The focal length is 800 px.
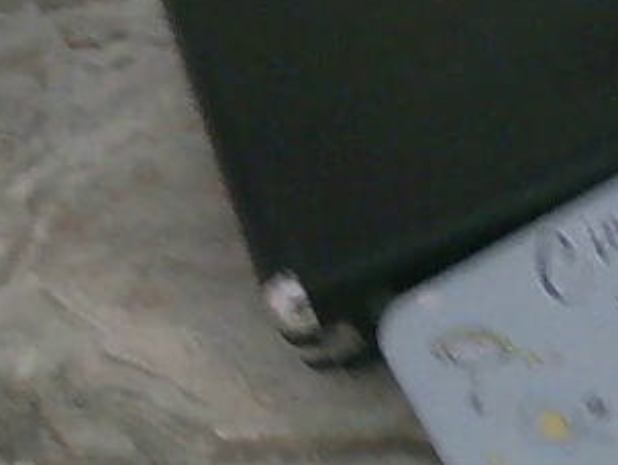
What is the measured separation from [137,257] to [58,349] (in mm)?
56

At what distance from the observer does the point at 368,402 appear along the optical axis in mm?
305

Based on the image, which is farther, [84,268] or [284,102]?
[84,268]

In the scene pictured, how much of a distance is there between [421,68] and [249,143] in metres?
0.067

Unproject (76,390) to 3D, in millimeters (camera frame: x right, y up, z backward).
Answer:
(-102, -69, -339)

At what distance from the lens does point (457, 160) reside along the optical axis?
272mm

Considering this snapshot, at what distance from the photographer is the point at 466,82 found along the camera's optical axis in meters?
0.288

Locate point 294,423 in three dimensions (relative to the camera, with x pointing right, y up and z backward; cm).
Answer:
(-0.6, -7.4, -30.7)

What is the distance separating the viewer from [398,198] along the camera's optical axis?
270 millimetres

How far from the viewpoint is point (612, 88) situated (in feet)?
0.890

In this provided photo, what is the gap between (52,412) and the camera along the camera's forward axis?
33.6 cm

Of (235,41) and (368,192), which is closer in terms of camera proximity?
(368,192)

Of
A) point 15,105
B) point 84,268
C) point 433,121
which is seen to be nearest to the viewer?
point 433,121

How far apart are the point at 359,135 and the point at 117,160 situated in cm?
16.8

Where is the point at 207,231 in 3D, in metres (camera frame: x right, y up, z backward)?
(-0.047, 0.000, -0.369)

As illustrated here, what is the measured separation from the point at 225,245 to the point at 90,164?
0.100 meters

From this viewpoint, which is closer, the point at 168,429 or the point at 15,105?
the point at 168,429

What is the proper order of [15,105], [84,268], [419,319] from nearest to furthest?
1. [419,319]
2. [84,268]
3. [15,105]

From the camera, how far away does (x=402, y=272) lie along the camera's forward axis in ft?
0.854

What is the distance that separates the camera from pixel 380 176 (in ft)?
0.908

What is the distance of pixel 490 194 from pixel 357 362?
0.076 m

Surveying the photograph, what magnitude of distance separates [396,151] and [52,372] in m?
0.183

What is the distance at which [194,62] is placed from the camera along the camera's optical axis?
1.096 feet
